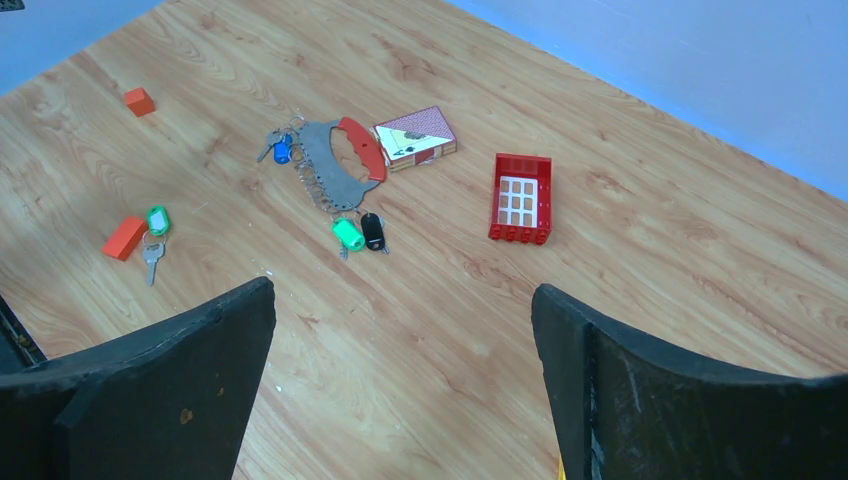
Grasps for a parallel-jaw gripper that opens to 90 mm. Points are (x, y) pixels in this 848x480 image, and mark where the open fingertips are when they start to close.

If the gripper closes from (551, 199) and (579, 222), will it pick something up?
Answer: No

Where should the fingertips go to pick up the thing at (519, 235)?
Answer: [[530, 218], [558, 241]]

